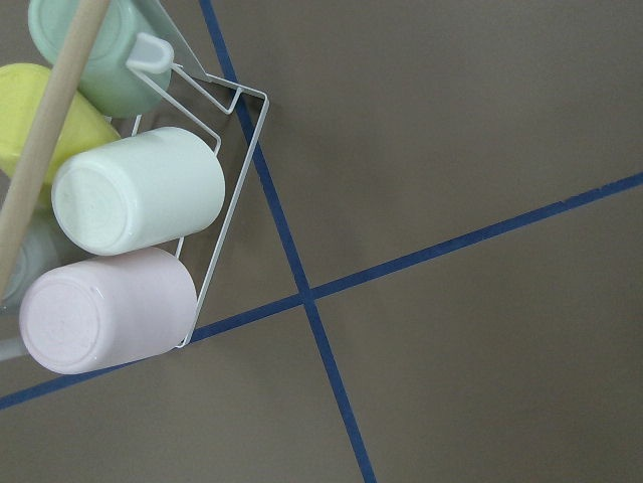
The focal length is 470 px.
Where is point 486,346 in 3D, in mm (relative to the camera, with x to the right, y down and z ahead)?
(139, 86, 395)

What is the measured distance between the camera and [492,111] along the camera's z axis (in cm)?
40.2

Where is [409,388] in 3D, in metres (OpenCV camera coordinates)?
(0.074, 0.122, 0.395)

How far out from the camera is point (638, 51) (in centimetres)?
40.0

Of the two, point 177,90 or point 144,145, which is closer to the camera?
point 144,145

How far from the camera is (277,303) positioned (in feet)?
1.316

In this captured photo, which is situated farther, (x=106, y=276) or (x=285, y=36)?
(x=285, y=36)

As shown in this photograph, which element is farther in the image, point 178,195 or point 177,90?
point 177,90

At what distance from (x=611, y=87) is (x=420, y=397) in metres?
0.312

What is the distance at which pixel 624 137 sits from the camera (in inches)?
15.67

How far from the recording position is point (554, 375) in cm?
39.2

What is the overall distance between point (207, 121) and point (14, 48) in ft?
0.612

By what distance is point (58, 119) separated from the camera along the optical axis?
9.40 inches

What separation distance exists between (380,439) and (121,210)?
0.281m

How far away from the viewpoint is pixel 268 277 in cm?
40.2

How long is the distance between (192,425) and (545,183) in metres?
0.364

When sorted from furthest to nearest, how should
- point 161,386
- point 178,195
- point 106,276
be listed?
1. point 161,386
2. point 178,195
3. point 106,276

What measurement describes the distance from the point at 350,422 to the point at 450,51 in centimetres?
32.9

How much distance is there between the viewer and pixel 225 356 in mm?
400

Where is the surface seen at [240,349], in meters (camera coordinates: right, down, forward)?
(-0.070, 0.090, 0.400)

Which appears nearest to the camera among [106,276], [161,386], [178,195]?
[106,276]

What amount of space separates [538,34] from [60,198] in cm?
39.4

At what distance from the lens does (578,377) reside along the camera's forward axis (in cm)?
39.1
